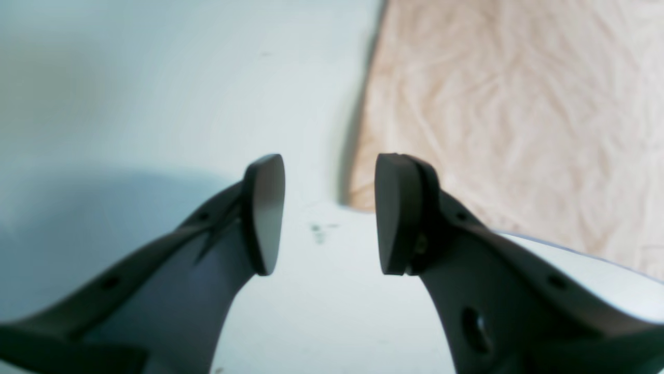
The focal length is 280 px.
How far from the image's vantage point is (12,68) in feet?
0.517

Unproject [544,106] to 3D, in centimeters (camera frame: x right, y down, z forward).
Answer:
(17.9, -7.2, 24.1)

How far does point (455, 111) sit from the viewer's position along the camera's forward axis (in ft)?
0.716

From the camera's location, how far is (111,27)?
0.562ft

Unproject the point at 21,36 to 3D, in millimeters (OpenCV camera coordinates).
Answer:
(-186, -90, 160)

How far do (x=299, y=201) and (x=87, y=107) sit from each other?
13.5 centimetres

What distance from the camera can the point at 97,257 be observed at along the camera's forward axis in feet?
0.510

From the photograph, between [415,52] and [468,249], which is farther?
[415,52]

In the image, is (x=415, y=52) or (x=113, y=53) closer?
(x=113, y=53)

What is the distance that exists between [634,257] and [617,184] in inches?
2.61

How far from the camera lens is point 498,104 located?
230 millimetres

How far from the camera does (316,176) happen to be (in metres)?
0.188

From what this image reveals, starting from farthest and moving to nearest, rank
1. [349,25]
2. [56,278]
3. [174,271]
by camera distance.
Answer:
[349,25], [56,278], [174,271]

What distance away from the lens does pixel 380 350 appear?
0.184m

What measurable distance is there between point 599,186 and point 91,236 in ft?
1.251

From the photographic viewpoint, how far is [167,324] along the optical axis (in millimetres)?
61

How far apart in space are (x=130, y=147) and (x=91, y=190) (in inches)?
1.25

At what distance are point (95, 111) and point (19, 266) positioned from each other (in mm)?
93

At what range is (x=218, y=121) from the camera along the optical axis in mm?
179

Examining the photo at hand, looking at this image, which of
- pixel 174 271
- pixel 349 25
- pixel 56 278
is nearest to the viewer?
pixel 174 271

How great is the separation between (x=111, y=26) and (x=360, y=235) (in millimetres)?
204

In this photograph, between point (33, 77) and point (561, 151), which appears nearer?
point (33, 77)

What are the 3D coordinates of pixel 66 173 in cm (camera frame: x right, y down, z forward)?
(-15.3, -0.9, 15.7)
